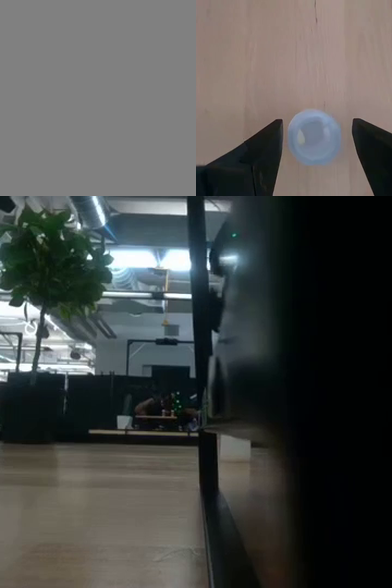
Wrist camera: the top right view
Pointing the fingers straight at the translucent bottle seen at (314, 137) calls for a shift of 0.1 inches to the left and 1.3 inches down.
